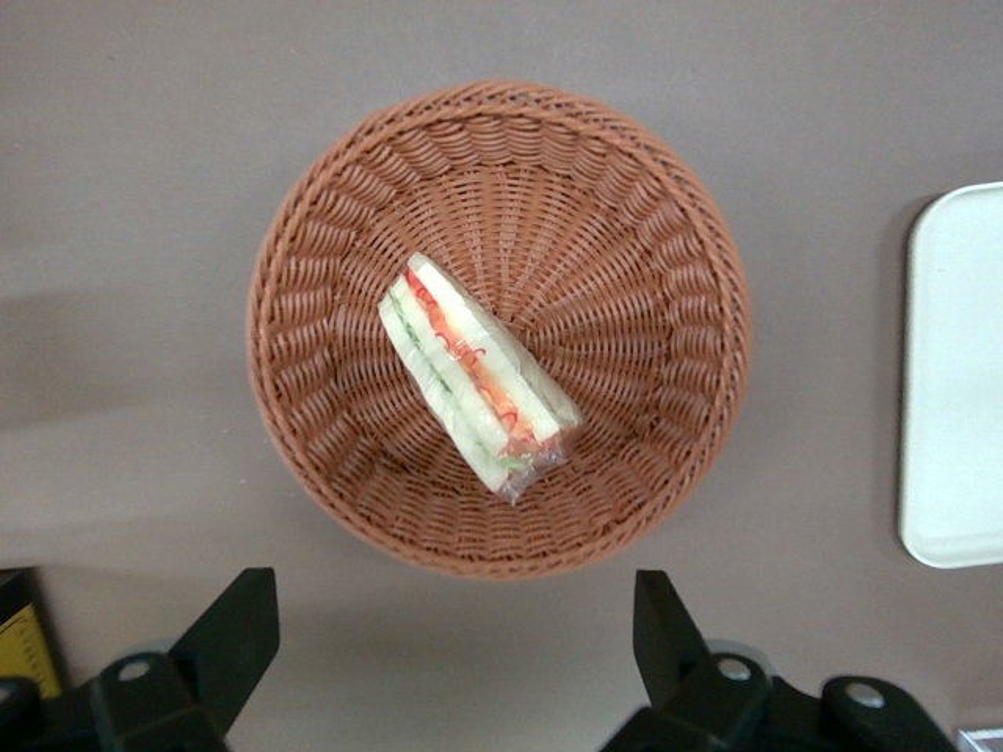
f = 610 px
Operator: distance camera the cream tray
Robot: The z-distance from the camera to the cream tray is 41.2 centimeters.
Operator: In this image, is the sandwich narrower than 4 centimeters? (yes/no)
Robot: no
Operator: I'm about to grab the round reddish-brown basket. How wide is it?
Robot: The real-world width of the round reddish-brown basket is close to 28.8 centimeters.
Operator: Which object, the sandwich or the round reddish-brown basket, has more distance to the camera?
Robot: As for the sandwich and the round reddish-brown basket, the farther away is the round reddish-brown basket.
